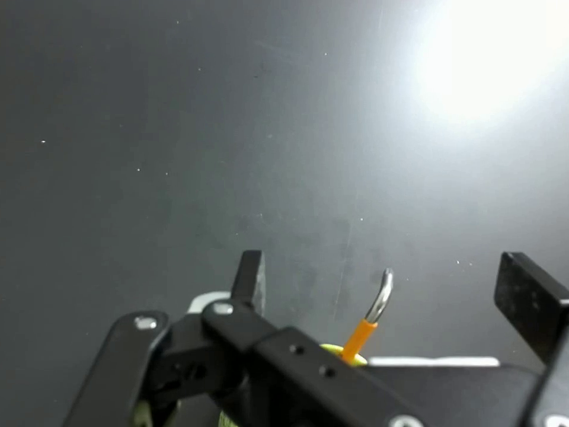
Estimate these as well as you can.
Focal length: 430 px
Q: which one closer to camera, the spot at pixel (114, 54) or the spot at pixel (195, 319)?
A: the spot at pixel (195, 319)
Q: The spot at pixel (235, 292) and the spot at pixel (243, 51): which of them is farther from the lens?
A: the spot at pixel (243, 51)
Q: camera to the spot at pixel (17, 358) longer than camera to the spot at pixel (539, 68)?
A: no
Q: Tell me the distance between the spot at pixel (223, 257) and the spot at pixel (114, 54).
A: 21 cm
Q: distance from camera to the spot at pixel (223, 257)?
A: 34 cm
